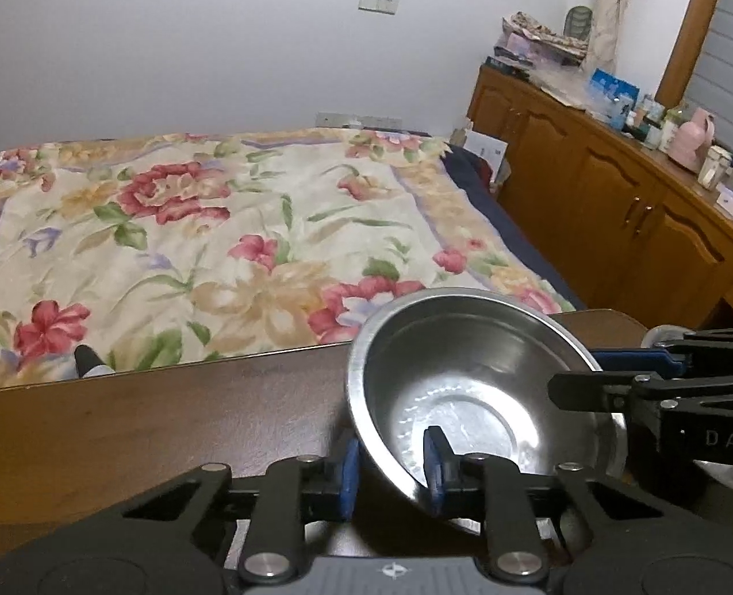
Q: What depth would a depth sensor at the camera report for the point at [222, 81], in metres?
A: About 1.6 m.
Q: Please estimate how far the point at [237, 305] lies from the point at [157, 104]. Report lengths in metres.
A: About 1.5 m.
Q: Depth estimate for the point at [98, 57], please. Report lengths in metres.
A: About 1.3 m.
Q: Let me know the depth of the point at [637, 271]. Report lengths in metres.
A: About 1.2 m.
